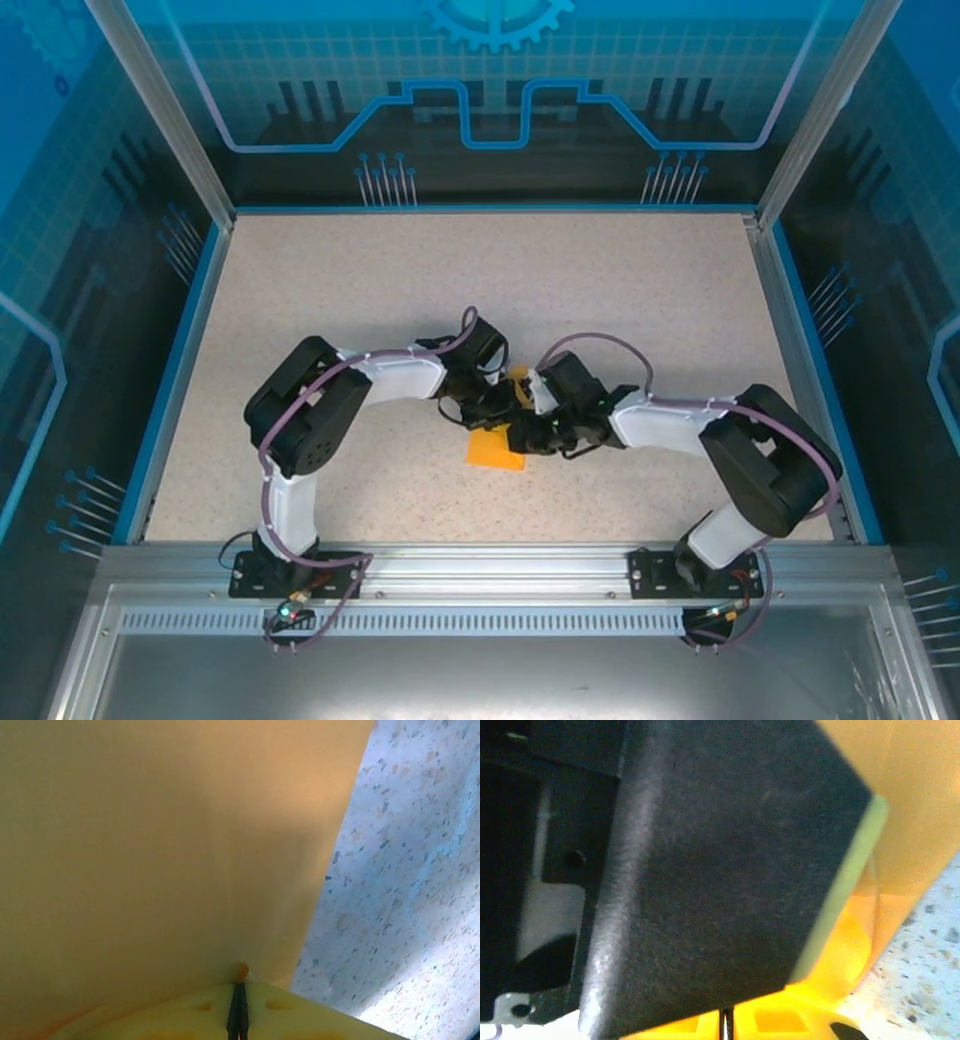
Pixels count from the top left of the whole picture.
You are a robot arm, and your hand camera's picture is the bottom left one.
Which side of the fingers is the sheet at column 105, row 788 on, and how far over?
Left 0.017 m
